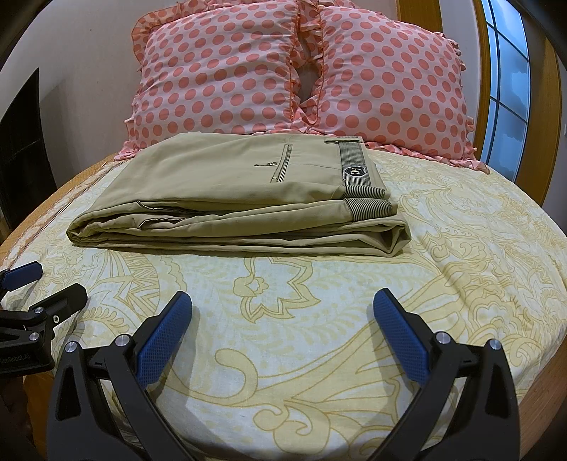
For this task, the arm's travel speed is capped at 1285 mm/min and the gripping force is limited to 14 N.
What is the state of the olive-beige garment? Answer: Folded
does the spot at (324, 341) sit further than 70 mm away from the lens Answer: yes
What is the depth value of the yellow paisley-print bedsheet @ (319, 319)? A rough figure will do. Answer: 105 mm
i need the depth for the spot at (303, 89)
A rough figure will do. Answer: 462 mm
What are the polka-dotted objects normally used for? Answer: Resting or supporting the head
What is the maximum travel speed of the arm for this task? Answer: 1285 mm/min
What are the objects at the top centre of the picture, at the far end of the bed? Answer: They are two pink pillows with a polka-dot pattern and ruffled edges.
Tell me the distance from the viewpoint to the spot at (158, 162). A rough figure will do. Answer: 251 mm
